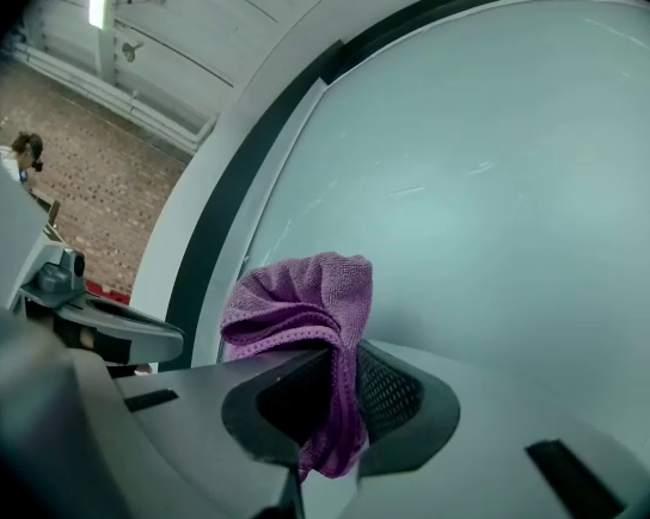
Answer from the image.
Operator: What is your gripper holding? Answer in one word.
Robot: Cloth
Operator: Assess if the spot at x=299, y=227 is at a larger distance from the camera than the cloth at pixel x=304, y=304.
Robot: Yes
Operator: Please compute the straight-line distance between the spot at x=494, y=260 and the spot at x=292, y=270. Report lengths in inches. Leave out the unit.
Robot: 4.8
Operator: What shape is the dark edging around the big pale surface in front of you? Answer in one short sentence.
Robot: It is a curved arc.
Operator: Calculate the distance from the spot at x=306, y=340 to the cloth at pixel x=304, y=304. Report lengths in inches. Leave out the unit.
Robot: 0.8
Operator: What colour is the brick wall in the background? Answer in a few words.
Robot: Reddish brown
